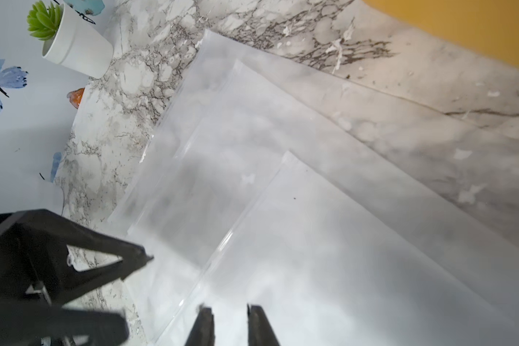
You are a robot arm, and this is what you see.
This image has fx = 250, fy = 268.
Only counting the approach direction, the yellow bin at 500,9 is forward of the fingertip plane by 48 mm.
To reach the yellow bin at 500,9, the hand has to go right.
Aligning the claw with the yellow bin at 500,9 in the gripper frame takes 104 mm right and 101 mm up.
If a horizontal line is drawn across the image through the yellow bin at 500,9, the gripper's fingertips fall below it.
